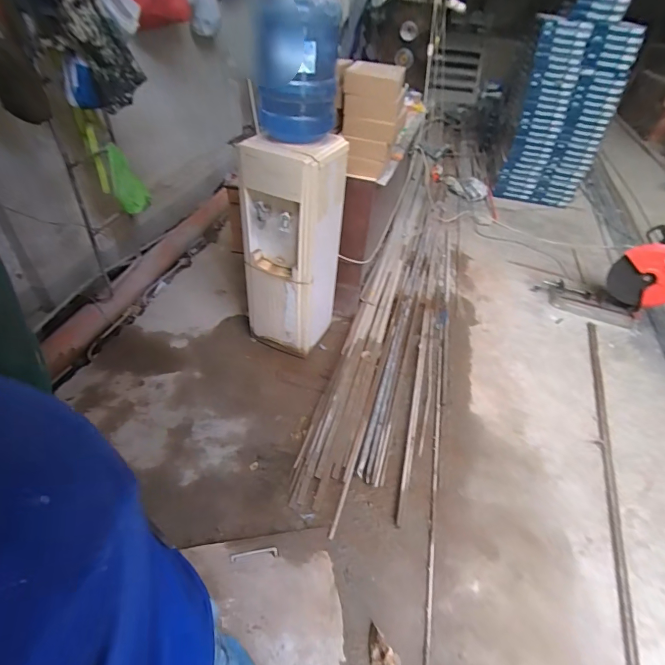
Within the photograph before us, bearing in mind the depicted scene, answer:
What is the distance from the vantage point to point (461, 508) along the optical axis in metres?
1.420

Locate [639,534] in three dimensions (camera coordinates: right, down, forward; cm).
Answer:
(108.1, 71.1, 139.6)

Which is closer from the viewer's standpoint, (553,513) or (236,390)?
(553,513)

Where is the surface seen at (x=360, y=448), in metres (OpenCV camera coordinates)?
(0.107, 0.445, 1.511)

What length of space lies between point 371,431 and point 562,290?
1.629 m

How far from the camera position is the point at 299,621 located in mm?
1103

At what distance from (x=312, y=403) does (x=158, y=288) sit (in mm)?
1212

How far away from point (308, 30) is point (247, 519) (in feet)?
5.040

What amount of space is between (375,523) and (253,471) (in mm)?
479

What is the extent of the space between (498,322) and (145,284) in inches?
80.00

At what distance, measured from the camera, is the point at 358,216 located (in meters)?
1.740

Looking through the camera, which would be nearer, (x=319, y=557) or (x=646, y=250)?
(x=319, y=557)

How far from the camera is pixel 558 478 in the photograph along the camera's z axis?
1.549m

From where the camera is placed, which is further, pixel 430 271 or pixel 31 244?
pixel 430 271

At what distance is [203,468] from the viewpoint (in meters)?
1.465

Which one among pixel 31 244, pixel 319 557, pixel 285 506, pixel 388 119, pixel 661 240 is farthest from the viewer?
pixel 661 240

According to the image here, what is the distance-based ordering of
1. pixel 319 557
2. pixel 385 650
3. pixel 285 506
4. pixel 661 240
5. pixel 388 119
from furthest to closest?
pixel 661 240 → pixel 388 119 → pixel 285 506 → pixel 319 557 → pixel 385 650

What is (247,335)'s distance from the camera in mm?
1979

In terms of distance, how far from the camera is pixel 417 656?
107.3 cm

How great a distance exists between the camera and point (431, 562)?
1.270 m

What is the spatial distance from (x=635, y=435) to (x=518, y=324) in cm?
76.3

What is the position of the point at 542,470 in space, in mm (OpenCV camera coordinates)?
(831, 545, 1567)

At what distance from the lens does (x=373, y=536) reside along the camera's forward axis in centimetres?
133.1
